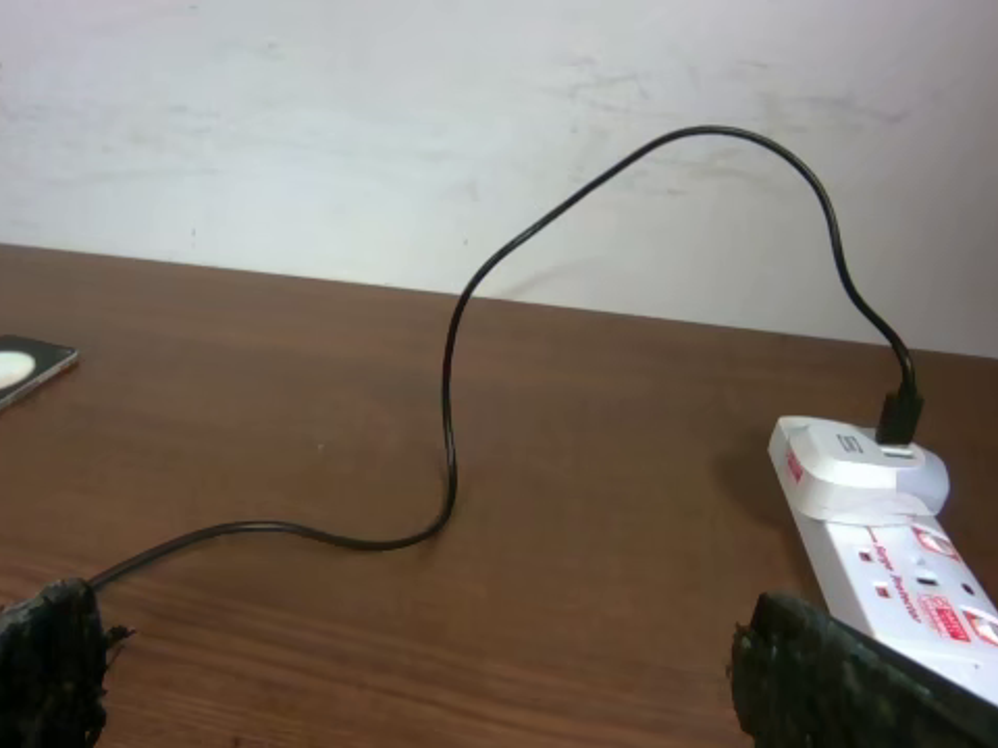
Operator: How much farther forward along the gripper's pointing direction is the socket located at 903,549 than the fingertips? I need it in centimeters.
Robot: Around 18.4 cm
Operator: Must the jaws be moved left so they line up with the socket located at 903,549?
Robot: No
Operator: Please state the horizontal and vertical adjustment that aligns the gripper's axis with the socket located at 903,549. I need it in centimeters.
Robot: Right by 22.5 cm, down by 13.8 cm
